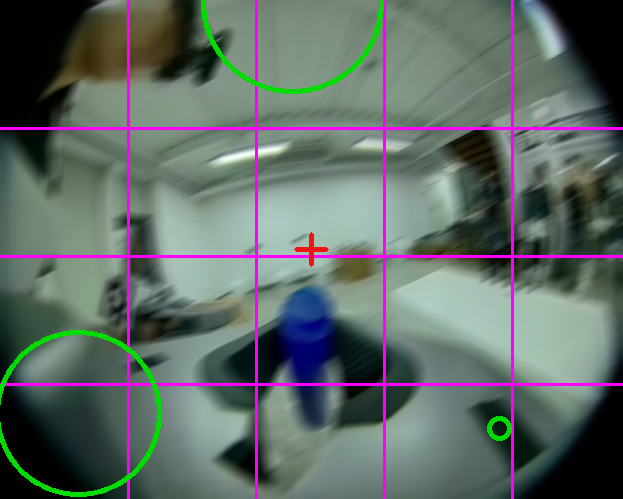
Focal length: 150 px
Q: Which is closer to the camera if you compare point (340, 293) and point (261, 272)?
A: point (340, 293)
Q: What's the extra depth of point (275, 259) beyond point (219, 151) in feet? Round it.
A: 5 ft
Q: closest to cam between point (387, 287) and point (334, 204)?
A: point (387, 287)
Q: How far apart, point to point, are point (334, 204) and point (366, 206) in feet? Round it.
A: 3 ft
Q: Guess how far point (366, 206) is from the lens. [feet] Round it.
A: 12 ft
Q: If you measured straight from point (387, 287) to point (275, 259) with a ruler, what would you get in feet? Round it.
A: 8 ft
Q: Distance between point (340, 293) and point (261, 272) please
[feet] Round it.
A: 6 ft
